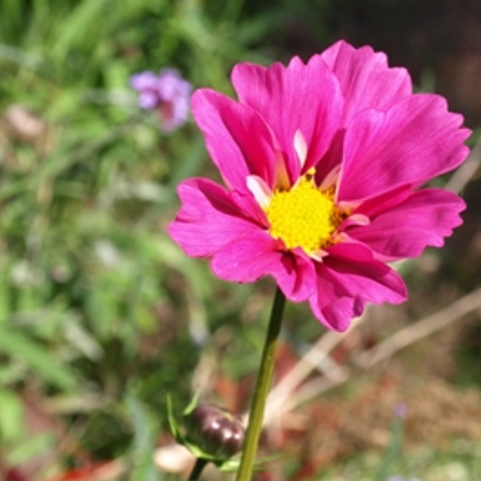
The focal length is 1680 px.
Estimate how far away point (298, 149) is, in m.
0.39
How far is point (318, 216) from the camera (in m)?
0.39
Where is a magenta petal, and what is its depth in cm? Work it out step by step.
Position in the image: (400, 147)
Endpoints: (342, 175), (461, 118)
Size in pixels = √((461 - 342)² + (175 - 118)²) = 132 px
Actual size ≈ 2.9 cm
Distance from the camera = focal length × actual size / size in pixels = 1680 × 2.9 / 132 = 36.9 cm
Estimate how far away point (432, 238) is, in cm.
35.8
